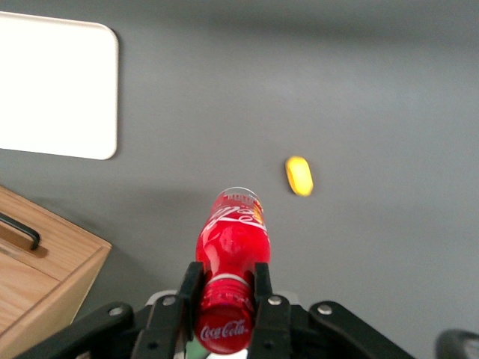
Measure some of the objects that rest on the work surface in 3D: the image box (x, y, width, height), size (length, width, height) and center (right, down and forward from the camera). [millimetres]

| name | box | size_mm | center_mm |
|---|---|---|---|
| yellow oblong object | [285, 156, 29, 41] | [81, 46, 46] | [124, -8, 603] |

